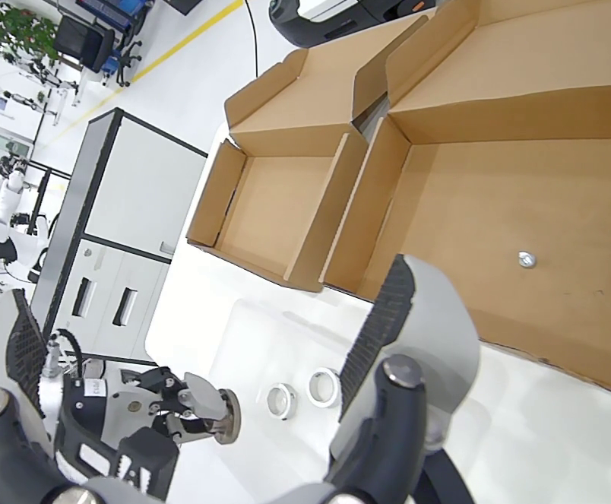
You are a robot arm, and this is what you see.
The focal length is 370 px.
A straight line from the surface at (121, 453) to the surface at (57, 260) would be 937 mm long.
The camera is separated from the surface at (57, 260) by 926 mm.
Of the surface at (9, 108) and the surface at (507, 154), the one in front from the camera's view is the surface at (507, 154).
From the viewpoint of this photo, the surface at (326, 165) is 597 mm away.
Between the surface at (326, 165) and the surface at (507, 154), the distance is 249 mm.
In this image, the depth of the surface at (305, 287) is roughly 500 mm.
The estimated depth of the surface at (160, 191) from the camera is 1045 mm.
